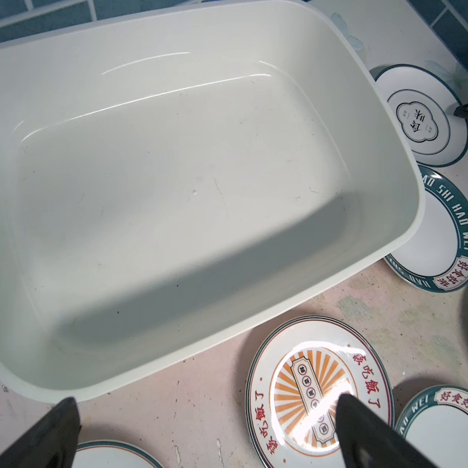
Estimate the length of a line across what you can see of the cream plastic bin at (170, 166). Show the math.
Physical span ≈ 33.1 cm
Edge pixels: (97, 22), (230, 337)
Span in the image = √((230 - 97)² + (337 - 22)²) = 342 px
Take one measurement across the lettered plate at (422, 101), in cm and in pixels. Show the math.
Physical span ≈ 17.6 cm
Edge pixels: (403, 64), (454, 162)
Span in the image = √((454 - 403)² + (162 - 64)²) = 110 px
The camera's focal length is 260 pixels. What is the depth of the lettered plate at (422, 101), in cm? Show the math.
Depth = focal length × physical span / span in the image = 260 × 17.6 / 110 = 41.6 cm
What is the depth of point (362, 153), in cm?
34.0
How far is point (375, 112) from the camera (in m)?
0.312
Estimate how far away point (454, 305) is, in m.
0.373
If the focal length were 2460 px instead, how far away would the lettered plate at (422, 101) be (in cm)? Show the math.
Depth = focal length × physical span / span in the image = 2460 × 17.6 / 110 = 393.6 cm
